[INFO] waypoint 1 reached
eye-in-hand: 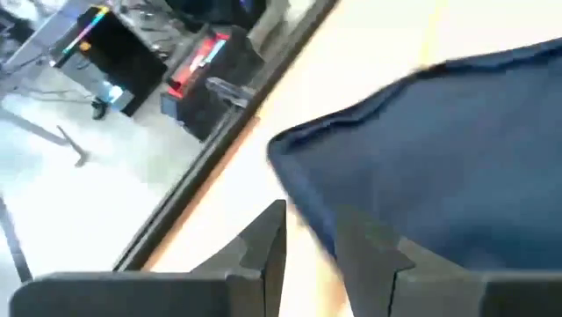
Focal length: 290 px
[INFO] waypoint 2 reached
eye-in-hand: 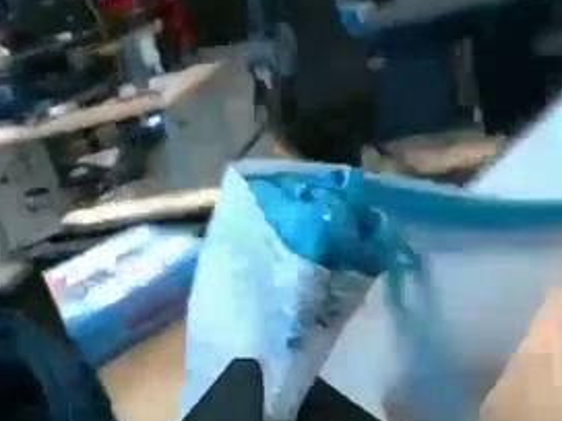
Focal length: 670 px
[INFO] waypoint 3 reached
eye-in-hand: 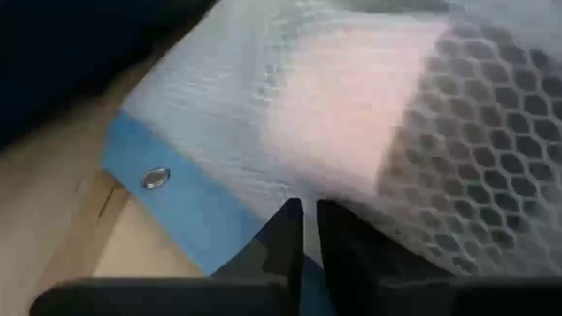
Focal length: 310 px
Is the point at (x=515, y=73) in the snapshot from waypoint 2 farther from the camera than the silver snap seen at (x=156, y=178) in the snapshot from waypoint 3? yes
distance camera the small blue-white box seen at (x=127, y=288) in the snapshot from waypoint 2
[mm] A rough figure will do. 523 mm
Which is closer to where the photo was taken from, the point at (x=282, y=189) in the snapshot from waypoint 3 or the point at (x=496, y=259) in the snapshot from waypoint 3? the point at (x=496, y=259) in the snapshot from waypoint 3
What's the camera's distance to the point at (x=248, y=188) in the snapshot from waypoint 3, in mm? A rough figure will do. 125 mm
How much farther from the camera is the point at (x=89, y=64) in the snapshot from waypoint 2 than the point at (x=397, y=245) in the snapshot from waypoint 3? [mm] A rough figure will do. 3149 mm
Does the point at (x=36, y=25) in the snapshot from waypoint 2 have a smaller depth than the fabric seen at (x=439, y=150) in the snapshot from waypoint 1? no
